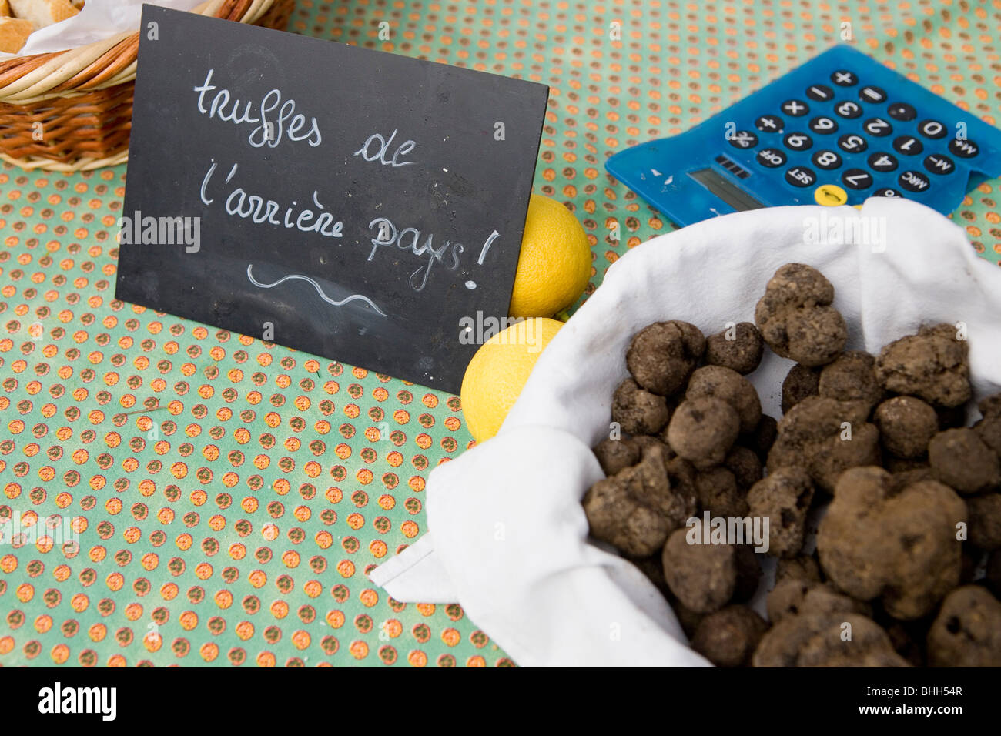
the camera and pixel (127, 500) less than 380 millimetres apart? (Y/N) N
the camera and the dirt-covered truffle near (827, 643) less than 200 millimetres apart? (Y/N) N
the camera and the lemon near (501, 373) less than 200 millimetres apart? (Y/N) N
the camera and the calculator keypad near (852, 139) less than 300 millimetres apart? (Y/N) N
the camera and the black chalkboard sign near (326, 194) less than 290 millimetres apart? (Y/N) N
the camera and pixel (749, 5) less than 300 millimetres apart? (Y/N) N
